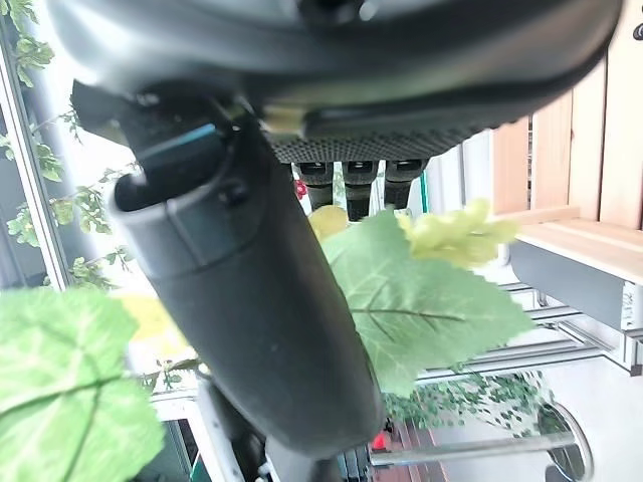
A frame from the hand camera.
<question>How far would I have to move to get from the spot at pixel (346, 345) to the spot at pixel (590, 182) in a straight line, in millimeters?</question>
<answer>581 mm</answer>
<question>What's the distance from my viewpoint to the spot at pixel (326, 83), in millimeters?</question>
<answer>51 mm</answer>
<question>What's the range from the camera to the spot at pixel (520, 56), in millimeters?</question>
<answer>48 mm</answer>
